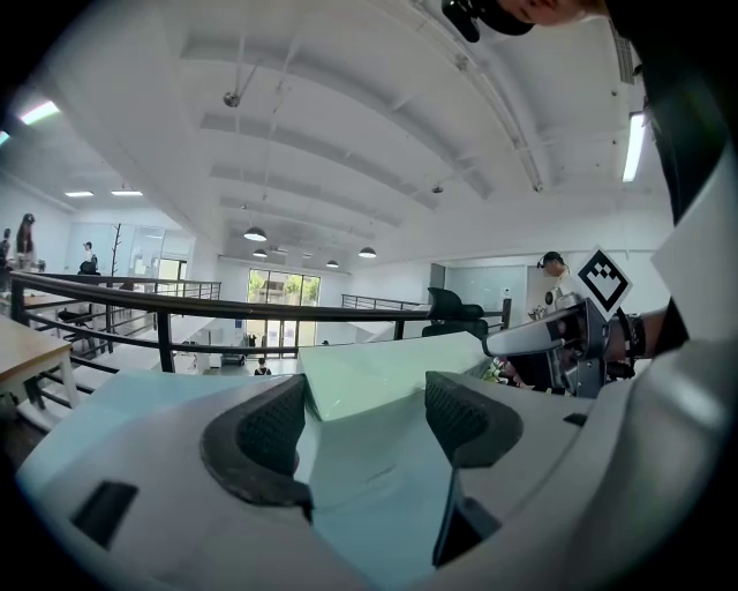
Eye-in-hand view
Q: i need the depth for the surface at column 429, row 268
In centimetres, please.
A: Measured from the camera, the surface at column 429, row 268 is 511.4 centimetres away.
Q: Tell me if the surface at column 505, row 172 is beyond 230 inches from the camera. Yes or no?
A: no
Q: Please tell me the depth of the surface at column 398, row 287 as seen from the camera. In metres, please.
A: Seen from the camera, the surface at column 398, row 287 lies at a depth of 5.902 metres.
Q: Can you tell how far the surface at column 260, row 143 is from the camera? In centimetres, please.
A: The depth of the surface at column 260, row 143 is 246.4 centimetres.
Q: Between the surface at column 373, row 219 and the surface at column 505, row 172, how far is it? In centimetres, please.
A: A straight line from the surface at column 505, row 172 to the surface at column 373, row 219 would be 389.8 centimetres long.
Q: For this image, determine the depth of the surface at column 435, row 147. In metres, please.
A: The surface at column 435, row 147 appears at a camera distance of 2.292 metres.
